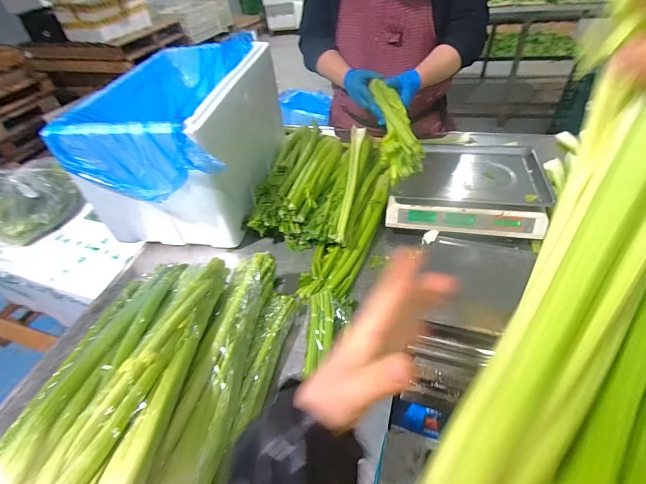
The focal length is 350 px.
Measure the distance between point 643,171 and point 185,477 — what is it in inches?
19.31

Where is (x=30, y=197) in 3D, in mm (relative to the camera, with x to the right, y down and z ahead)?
(-1136, -174, 1344)

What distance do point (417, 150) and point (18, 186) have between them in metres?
1.50

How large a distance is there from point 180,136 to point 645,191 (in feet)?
2.06

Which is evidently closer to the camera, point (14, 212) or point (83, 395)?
point (83, 395)

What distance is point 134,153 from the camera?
0.65 m

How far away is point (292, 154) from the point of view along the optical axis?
0.94 m

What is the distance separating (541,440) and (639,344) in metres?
0.07

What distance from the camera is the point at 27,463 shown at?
381mm

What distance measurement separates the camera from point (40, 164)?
4.480ft

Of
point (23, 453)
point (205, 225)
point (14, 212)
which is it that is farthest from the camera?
point (14, 212)

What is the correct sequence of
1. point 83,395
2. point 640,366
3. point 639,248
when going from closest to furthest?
point 639,248
point 640,366
point 83,395

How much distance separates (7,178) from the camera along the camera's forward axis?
1.31 metres

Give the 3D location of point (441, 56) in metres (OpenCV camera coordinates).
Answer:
(0.295, -0.463, 0.862)

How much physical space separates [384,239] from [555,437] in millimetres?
642

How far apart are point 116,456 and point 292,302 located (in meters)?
0.35

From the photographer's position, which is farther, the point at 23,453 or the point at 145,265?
the point at 145,265

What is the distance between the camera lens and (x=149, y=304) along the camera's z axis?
1.914 ft

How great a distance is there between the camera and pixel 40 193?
1.37 m

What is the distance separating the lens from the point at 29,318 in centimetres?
162.9

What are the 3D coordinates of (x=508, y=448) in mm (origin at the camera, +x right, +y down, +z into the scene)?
(101, 113, 189)

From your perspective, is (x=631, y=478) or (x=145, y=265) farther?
(x=145, y=265)

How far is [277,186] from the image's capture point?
0.84m
